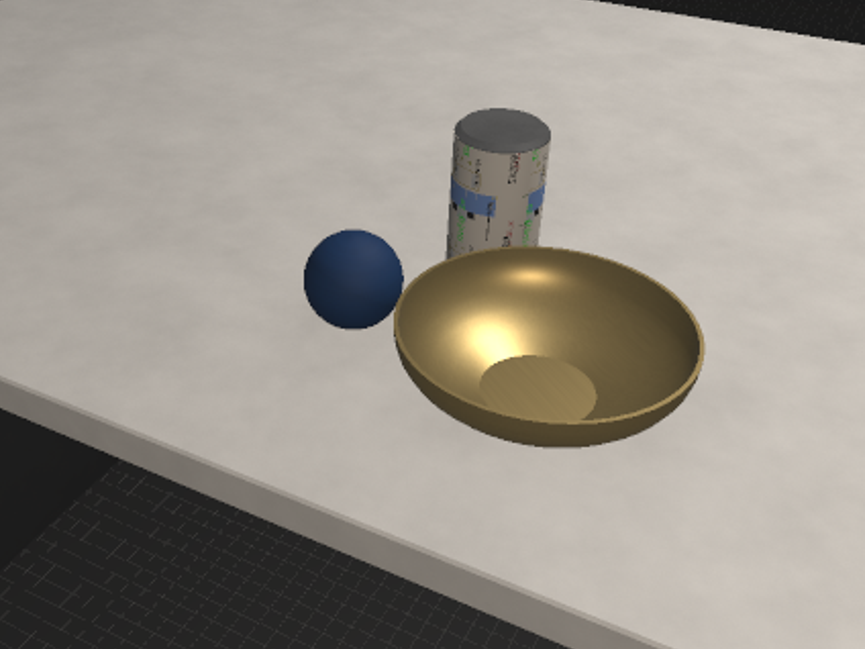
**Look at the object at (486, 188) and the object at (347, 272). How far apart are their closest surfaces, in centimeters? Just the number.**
5

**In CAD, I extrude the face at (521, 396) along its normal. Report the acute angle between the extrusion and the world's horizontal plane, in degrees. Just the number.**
90

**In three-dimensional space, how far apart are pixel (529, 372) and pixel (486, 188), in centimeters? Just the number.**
13

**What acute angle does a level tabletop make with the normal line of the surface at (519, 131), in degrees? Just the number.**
90

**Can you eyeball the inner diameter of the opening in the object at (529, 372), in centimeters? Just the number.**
18

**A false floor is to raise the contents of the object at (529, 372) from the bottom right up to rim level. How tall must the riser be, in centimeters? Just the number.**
5

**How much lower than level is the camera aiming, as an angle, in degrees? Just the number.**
35

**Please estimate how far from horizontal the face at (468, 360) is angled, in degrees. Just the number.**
23

